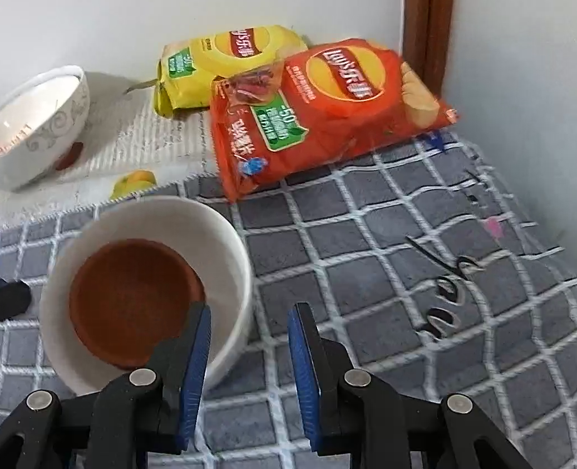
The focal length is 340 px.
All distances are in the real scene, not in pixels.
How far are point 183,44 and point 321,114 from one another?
0.668 ft

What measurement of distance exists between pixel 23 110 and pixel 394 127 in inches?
18.06

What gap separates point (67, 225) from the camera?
255mm

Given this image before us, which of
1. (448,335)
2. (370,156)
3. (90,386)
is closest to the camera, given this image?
(90,386)

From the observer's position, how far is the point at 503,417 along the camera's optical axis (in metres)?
0.151

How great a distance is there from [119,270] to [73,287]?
0.029 meters

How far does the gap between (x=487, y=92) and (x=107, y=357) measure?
0.483m

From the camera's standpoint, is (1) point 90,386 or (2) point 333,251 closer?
(1) point 90,386

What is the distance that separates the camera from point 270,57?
322mm

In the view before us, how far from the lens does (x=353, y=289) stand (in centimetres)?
20.7

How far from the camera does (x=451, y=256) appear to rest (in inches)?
8.25

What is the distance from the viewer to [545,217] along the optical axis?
0.325m

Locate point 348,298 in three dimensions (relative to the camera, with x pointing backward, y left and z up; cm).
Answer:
(-20.3, -3.6, -3.8)

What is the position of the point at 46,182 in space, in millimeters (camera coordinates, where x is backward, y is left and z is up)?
(-297, 256, 55)

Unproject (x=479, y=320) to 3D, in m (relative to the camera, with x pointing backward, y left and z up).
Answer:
(-0.173, -0.113, -0.049)

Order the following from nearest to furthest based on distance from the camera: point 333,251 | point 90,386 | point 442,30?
point 90,386, point 333,251, point 442,30

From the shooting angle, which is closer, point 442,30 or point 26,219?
point 26,219

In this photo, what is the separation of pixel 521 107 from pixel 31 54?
627 millimetres

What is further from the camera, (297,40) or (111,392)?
(297,40)

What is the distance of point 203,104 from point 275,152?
140 mm

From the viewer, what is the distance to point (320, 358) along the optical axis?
84 mm

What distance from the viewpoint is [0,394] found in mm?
169

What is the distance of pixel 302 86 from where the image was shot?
9.85 inches
